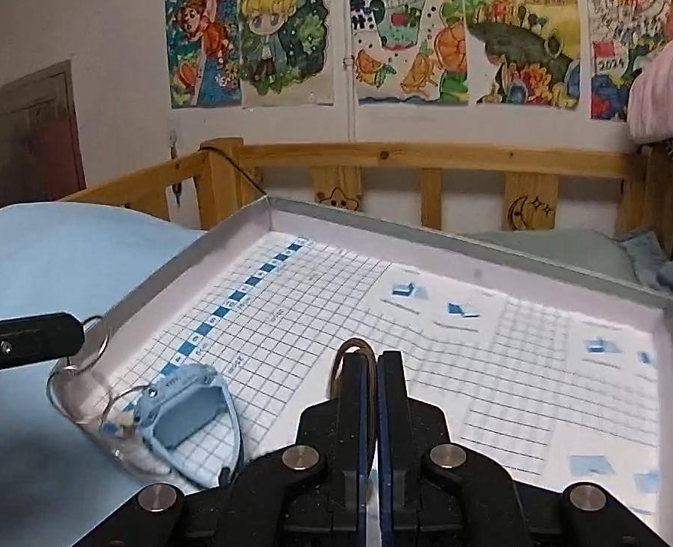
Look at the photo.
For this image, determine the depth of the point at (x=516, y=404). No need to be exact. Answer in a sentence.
The camera depth at the point at (x=516, y=404) is 0.24 metres.
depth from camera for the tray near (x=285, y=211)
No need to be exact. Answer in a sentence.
The estimated depth of the tray near (x=285, y=211) from the camera is 0.40 metres.
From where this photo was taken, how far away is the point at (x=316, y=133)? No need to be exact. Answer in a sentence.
The point at (x=316, y=133) sits 1.09 metres from the camera.
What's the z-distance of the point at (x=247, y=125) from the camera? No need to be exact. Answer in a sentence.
Measured from the camera, the point at (x=247, y=125) is 1.14 metres away.
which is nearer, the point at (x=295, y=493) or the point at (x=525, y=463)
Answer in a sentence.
Of the two, the point at (x=295, y=493) and the point at (x=525, y=463), the one nearest the camera is the point at (x=295, y=493).
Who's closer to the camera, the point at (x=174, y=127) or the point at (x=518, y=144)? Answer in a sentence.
Measured from the camera, the closer of the point at (x=174, y=127) and the point at (x=518, y=144) is the point at (x=518, y=144).
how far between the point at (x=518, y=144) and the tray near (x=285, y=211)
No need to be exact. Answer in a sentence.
The actual distance between the point at (x=518, y=144) and the tray near (x=285, y=211) is close to 0.74 metres.
